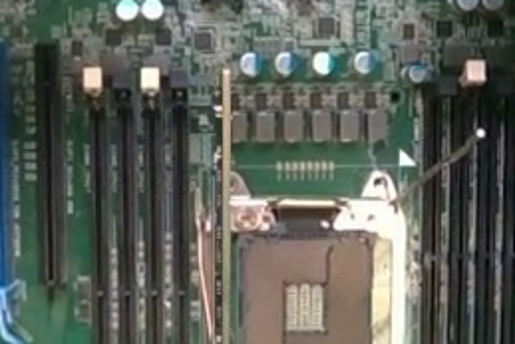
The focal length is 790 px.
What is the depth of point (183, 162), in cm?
29.6
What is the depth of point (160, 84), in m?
0.28
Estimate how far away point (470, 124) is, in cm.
29.6
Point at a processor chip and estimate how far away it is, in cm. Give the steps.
Pixel: (309, 283)
Endpoints: (243, 307), (370, 307)
Apparent size = 370 - 243 = 127 px
Actual size: about 4.9 cm
Depth = focal length * actual size / apparent size = 790 * 4.9 / 127 = 30.5 cm
